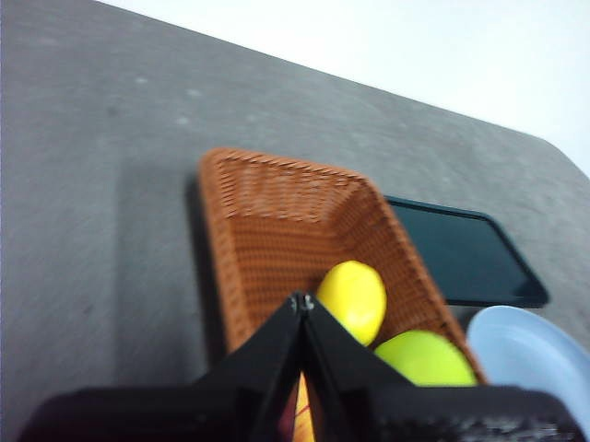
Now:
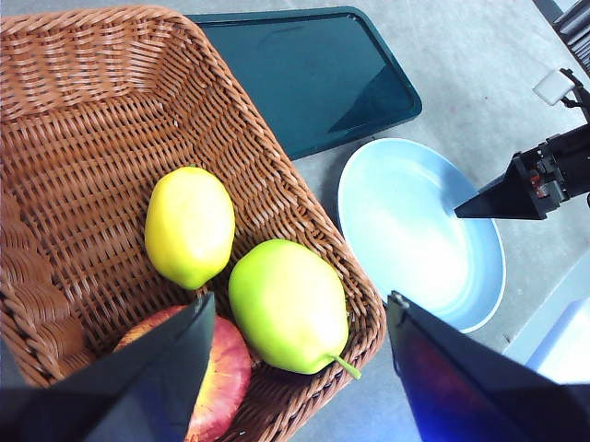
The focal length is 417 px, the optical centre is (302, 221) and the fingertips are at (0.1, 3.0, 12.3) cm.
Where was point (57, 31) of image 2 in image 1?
[294, 169]
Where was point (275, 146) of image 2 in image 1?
[422, 269]
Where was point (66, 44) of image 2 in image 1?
[295, 178]
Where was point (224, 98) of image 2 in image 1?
[386, 233]
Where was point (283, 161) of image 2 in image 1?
[428, 281]
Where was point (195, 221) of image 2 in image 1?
[357, 295]
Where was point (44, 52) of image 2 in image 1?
[281, 179]
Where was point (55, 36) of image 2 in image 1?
[291, 172]
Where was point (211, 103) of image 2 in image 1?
[376, 235]
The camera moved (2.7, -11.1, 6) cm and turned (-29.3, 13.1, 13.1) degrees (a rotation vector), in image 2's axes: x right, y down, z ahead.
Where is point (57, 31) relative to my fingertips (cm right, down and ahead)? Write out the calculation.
In image 1: (294, 169)
Lens distortion: small
Corrected for the turn = (294, 169) rotated by (29.3, -13.1, -13.1) degrees = (137, -76)
Parallax in y = -76 - 31 = -107 px
Pixels from centre = -76 - 221 = -297 px
Depth = (focal length × move down - pixels from centre × move ahead) / parallax = (417 × (-11.1) - (-297) × 6) / (-107) = (-4628.7 - (-1782)) / (-107) = -2846.7 / (-107) = 26.6 cm
Right of the camera = (x - centre x) × depth / focal length = (57 - 302) × 26.6 / 417 = -15.6 cm
Down from the camera = (y - centre y) × depth / focal length = (31 - 221) × 26.6 / 417 = -12.1 cm
Offset = (right, down, depth) - fingertips = (-15.6, -12.1, 26.6) - (0.1, 3.0, 12.3) = (-15.7, -15.1, 14.3) cm
Would the fingertips close on that exact spot? no
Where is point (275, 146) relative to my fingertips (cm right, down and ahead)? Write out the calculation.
In image 1: (422, 269)
Lens distortion: small
Corrected for the turn = (422, 269) rotated by (29.3, -13.1, -13.1) degrees = (311, 30)
Parallax in y = 30 - 146 = -116 px
Pixels from centre = 30 - 221 = -191 px
Depth = (focal length × move down - pixels from centre × move ahead) / parallax = (417 × (-11.1) - (-191) × 6) / (-116) = (-4628.7 - (-1146)) / (-116) = -3482.7 / (-116) = 30.0 cm
Right of the camera = (x - centre x) × depth / focal length = (275 - 302) × 30.0 / 417 = -1.9 cm
Down from the camera = (y - centre y) × depth / focal length = (146 - 221) × 30.0 / 417 = -5.4 cm
Offset = (right, down, depth) - fingertips = (-1.9, -5.4, 30.0) - (0.1, 3.0, 12.3) = (-2.0, -8.4, 17.7) cm
Would the fingertips close on that exact spot? no
